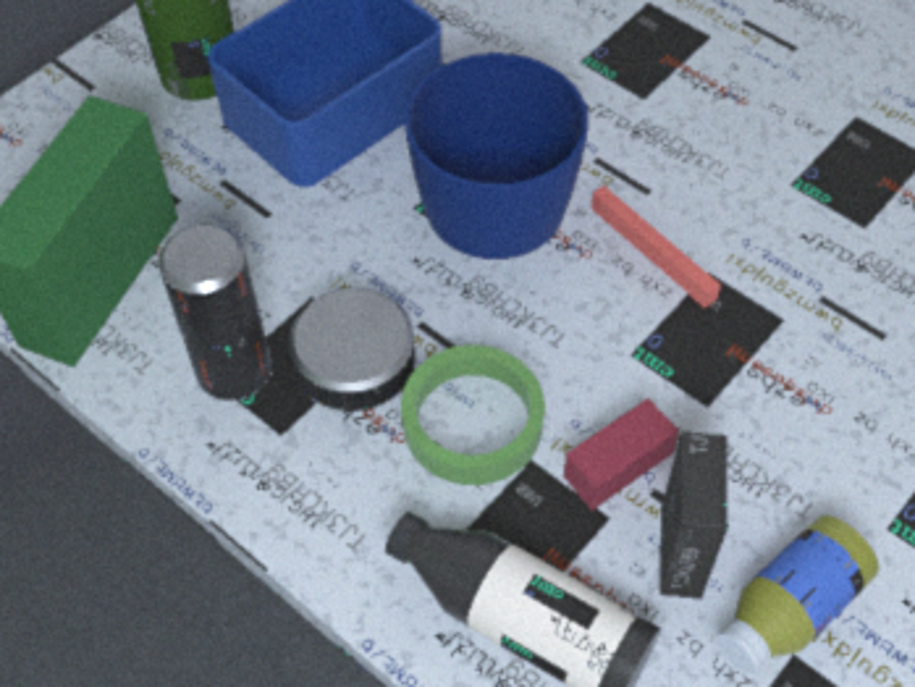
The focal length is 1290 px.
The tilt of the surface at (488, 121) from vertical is 8°.
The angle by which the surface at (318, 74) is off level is 0°.
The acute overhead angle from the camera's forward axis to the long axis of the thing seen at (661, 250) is 39°.
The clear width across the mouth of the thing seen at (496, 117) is 123 mm.
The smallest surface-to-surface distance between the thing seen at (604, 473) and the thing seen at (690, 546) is 26 mm.
